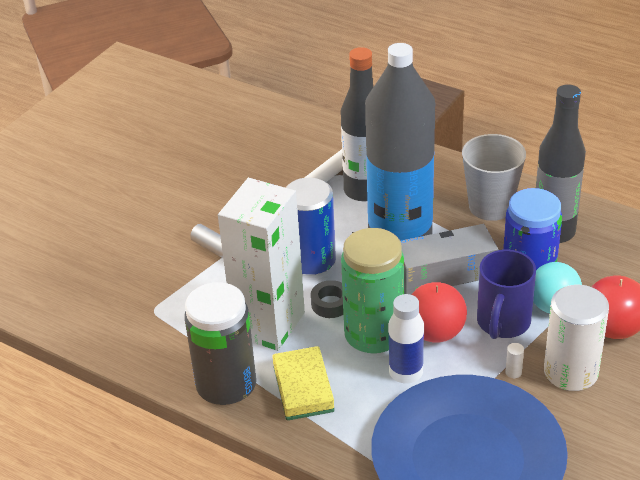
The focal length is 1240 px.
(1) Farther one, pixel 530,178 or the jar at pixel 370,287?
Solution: pixel 530,178
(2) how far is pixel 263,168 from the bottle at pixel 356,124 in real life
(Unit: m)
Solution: around 0.21 m
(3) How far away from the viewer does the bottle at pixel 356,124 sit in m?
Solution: around 1.69 m
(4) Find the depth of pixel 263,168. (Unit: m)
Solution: around 1.85 m
